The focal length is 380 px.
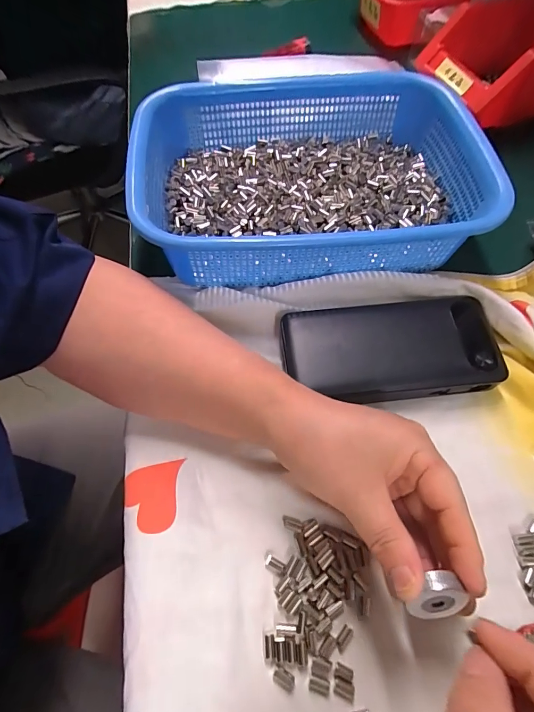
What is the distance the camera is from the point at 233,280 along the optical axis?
0.310 metres

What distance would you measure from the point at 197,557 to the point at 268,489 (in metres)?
0.059

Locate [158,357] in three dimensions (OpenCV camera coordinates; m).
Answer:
(-0.068, 0.001, 0.239)

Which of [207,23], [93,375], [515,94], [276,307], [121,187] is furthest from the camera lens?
[121,187]

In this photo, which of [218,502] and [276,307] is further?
[276,307]

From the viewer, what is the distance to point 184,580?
0.226m

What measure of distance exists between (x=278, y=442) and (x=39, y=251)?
0.185m

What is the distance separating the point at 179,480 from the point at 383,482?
0.435 feet

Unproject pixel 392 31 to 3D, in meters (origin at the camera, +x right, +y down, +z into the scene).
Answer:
(0.175, -0.452, 0.531)

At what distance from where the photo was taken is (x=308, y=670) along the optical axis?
20.7 centimetres

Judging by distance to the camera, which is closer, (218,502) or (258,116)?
(218,502)

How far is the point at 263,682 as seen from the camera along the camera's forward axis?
0.672ft

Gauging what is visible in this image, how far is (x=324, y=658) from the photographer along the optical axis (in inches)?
8.23

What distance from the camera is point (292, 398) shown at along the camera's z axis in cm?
21.8

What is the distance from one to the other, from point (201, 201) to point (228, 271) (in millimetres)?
90

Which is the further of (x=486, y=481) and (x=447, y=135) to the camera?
(x=447, y=135)

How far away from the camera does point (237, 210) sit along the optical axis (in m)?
0.335

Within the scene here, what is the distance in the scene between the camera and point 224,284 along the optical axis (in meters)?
0.315

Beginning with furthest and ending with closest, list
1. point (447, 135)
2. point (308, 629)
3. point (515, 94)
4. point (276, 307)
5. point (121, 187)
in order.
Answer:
1. point (121, 187)
2. point (515, 94)
3. point (447, 135)
4. point (276, 307)
5. point (308, 629)

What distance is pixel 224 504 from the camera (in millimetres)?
243

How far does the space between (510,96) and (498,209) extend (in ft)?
0.712

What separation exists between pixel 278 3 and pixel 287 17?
25mm

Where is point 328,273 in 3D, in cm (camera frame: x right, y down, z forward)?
(5.0, -6.7, 31.0)
